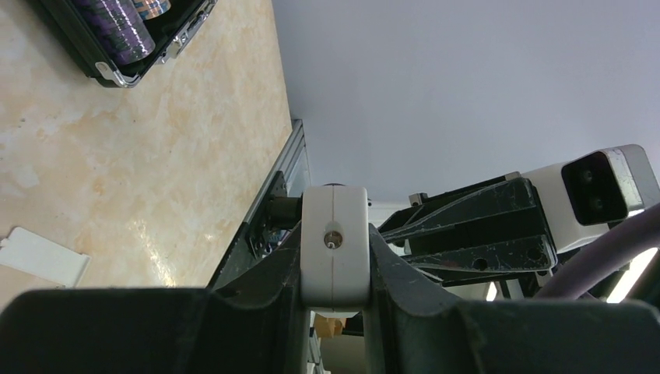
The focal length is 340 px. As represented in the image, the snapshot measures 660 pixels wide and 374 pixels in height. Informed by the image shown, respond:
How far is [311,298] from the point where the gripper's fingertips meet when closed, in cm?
5.7

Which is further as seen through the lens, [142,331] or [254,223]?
[254,223]

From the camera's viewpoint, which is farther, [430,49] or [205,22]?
[430,49]

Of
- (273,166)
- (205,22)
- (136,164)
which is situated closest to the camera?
(136,164)

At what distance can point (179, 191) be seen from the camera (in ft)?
1.255

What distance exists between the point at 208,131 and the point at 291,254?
0.384 meters

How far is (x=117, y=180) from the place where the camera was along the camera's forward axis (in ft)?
0.966

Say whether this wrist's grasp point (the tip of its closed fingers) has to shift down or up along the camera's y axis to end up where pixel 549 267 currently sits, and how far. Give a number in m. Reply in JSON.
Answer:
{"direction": "down", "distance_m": 0.031}

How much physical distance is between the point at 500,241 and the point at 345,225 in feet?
0.536

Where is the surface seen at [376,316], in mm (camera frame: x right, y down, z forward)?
(10, 33, 86)

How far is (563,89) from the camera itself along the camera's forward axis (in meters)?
0.723

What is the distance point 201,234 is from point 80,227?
6.87 inches

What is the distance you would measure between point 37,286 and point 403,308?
279mm

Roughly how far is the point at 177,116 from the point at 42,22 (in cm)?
15.3

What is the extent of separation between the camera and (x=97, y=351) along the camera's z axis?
30mm

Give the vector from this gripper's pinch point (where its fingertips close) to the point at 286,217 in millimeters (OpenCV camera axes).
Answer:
(-90, 36, 465)

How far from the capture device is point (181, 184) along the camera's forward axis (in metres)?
0.386

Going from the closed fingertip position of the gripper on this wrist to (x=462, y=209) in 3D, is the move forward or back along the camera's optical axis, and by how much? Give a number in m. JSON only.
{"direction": "forward", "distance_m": 0.078}

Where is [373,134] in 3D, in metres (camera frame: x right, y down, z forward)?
(0.096, -0.134, 0.859)

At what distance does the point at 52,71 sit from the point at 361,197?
0.855ft

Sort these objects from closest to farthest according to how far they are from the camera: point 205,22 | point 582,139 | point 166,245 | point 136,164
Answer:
point 136,164
point 166,245
point 205,22
point 582,139

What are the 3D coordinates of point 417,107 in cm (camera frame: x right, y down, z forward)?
(19.5, -18.8, 80.0)

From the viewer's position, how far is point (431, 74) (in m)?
0.749

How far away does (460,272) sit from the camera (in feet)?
0.762

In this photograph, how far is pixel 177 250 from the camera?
38.1cm

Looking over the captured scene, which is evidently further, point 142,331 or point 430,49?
point 430,49

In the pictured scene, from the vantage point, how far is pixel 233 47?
50.1 centimetres
